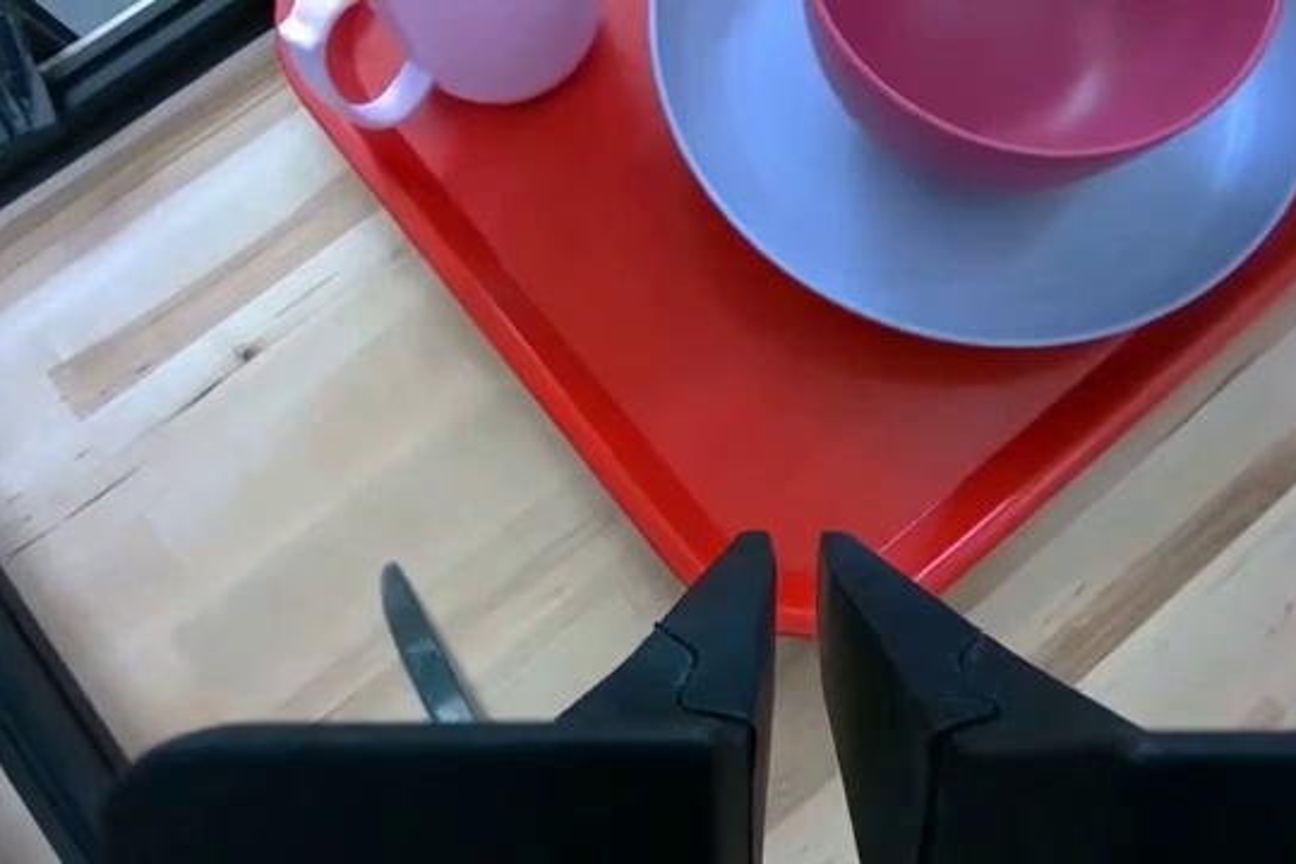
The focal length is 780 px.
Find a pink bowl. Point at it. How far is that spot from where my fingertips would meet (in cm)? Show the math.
Where the fingertips would meet: at (805, 574), depth ≈ 11.0 cm
Pink bowl: at (1018, 92), depth ≈ 29.5 cm
Ahead = object depth − fingertip depth = 29.5 − 11.0 = 18.5 cm
Right of the fingertips ≈ 9.9 cm
Down from the fingertips ≈ -15.1 cm
Straight-line distance = √(ahead² + right² + down²) = √(18.5² + 9.9² + (-15.1)²) = 25.9 cm
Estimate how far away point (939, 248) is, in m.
0.30
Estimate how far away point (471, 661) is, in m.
0.28
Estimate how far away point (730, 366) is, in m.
0.30
